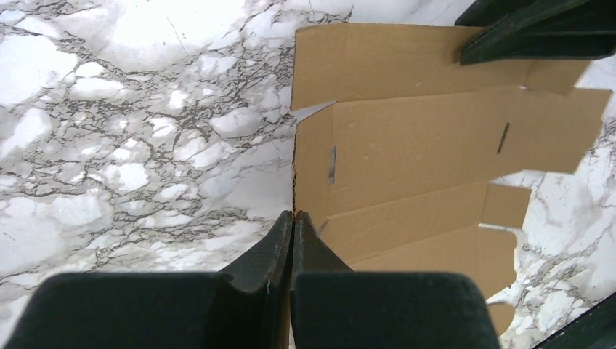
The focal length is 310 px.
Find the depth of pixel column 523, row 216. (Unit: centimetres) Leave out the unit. 31.6
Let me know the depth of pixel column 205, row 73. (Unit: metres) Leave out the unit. 0.245
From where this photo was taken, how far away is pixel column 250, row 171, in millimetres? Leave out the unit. 262
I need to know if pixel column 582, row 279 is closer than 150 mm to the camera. Nope
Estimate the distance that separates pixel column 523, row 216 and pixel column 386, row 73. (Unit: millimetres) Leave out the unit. 226
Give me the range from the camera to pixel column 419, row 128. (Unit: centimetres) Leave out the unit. 23.9
